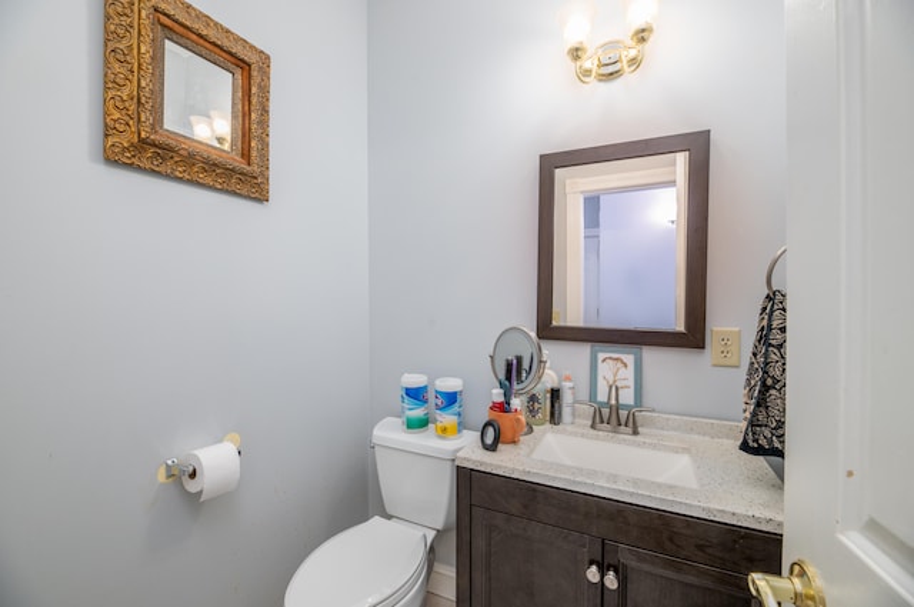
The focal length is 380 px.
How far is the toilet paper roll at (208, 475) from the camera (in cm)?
102.1
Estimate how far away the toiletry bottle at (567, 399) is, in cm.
133.5
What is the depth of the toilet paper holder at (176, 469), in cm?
101.6
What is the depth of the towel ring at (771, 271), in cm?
94.7
